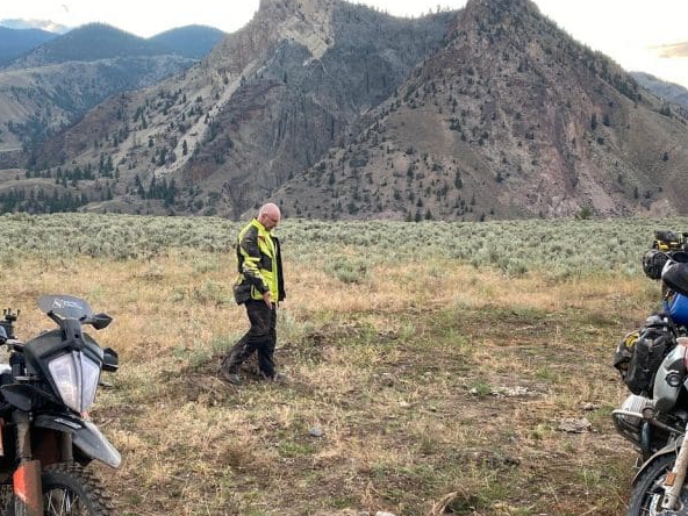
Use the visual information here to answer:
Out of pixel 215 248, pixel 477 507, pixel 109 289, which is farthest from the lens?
pixel 215 248

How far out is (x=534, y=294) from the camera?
1569cm

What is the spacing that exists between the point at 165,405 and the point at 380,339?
4.20 metres

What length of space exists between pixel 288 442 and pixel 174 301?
802 cm

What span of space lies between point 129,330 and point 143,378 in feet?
8.90

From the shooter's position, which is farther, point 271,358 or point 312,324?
point 312,324

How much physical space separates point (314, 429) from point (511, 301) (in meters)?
8.29

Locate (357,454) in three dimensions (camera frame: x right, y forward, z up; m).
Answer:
(0.12, 6.70, -1.75)

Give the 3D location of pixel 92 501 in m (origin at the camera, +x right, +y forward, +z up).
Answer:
(-1.23, 3.56, -1.19)

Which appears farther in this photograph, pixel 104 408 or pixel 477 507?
pixel 104 408

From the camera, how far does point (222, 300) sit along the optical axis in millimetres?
14764

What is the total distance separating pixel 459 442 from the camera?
7146mm

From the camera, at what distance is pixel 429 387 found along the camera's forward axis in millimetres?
8993

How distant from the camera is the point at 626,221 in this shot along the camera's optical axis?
4887 cm

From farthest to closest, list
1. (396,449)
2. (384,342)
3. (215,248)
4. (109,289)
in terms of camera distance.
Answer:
(215,248), (109,289), (384,342), (396,449)

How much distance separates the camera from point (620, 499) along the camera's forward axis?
19.4ft

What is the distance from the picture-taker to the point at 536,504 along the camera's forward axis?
19.1ft

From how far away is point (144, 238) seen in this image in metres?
27.0

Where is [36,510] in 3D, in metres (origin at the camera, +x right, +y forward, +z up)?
(-1.54, 3.62, -1.27)

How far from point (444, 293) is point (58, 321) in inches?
498

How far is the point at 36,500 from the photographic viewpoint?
3615 mm

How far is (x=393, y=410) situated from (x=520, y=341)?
417cm

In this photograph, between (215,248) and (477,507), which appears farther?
(215,248)
